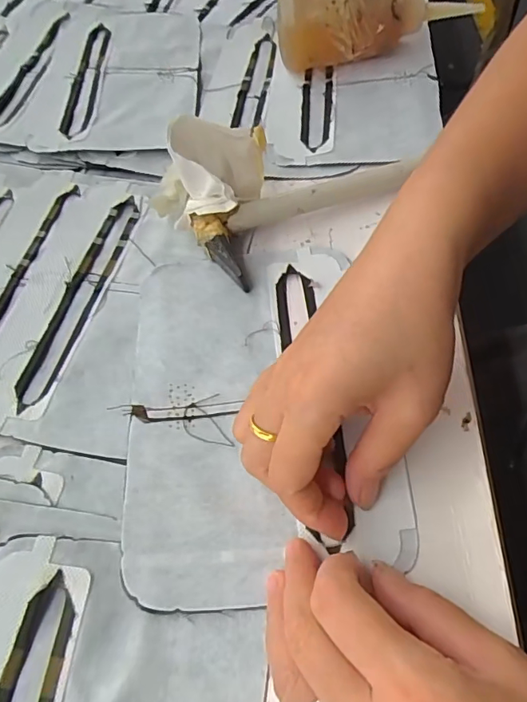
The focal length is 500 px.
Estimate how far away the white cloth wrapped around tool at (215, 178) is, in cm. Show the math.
Opposite edges: (153, 195), (260, 195)
Real span across the view ≈ 6.7 cm
Apparent span = 260 - 153 = 107 px
Distance = focal length · real span / apparent span = 500 · 6.7 / 107 = 31.3 cm
